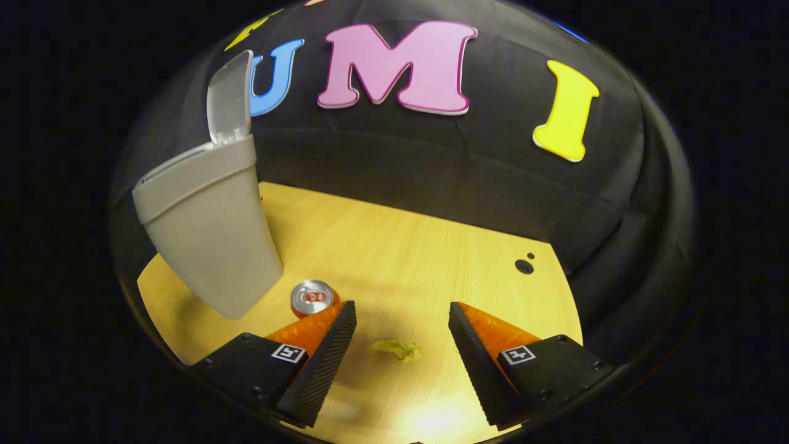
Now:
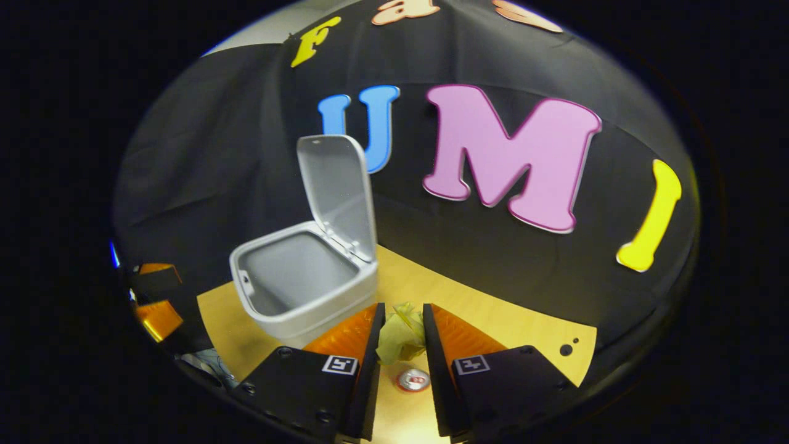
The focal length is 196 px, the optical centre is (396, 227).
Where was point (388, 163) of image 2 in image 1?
[287, 94]
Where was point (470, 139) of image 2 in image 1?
[357, 56]
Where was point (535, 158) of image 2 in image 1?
[415, 57]
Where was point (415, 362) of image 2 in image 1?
[334, 283]
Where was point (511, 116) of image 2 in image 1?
[394, 36]
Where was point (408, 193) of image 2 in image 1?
[306, 118]
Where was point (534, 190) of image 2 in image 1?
[418, 80]
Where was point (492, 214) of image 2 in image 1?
[384, 111]
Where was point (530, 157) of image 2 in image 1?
[410, 57]
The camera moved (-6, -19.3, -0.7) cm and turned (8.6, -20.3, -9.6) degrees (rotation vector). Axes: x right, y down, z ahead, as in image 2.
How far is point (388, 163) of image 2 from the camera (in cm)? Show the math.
In image 1: (287, 94)
Lens distortion: too large to triangulate
Depth ≈ 50.7 cm
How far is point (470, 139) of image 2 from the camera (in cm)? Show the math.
In image 1: (357, 56)
Lens distortion: too large to triangulate
Depth ≈ 33.9 cm
